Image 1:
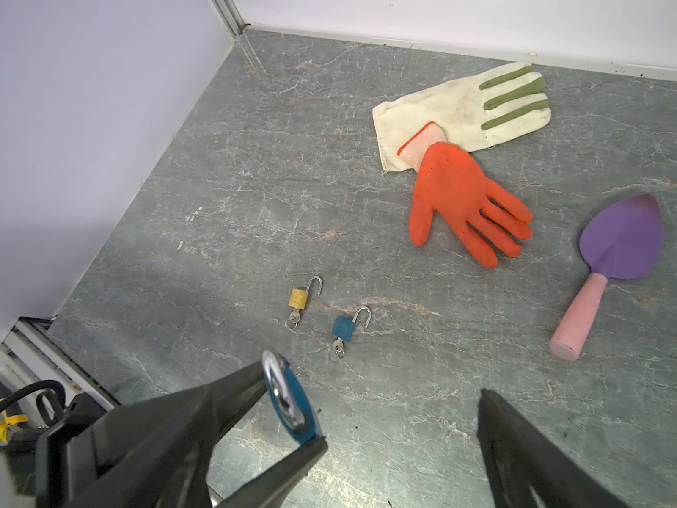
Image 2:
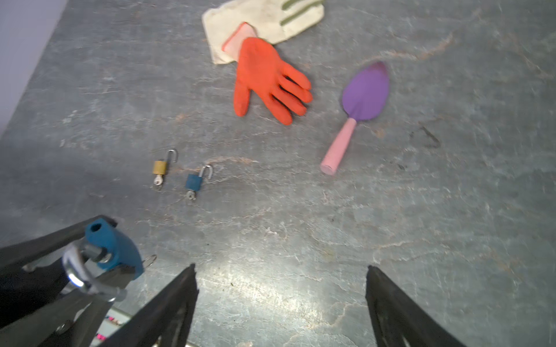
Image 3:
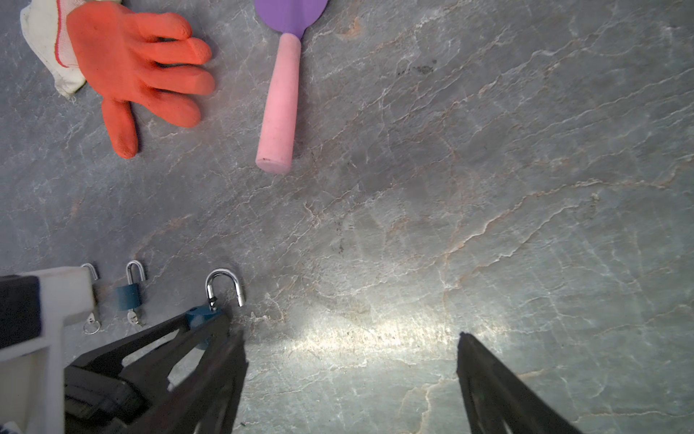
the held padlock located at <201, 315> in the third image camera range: 22.2 centimeters
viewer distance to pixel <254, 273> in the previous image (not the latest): 32.4 centimeters
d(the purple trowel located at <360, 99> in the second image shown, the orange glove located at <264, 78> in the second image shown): 17.8 centimeters
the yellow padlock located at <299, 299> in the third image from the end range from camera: 40.2 centimeters
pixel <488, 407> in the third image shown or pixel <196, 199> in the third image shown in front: pixel <488, 407> in the third image shown
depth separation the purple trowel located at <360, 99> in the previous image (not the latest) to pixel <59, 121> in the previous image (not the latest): 8.4 centimeters
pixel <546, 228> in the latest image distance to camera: 16.0 centimeters
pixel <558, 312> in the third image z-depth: 16.0 centimeters
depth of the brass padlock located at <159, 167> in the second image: 36.9 centimeters
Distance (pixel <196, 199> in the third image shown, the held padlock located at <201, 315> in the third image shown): 10.4 centimeters
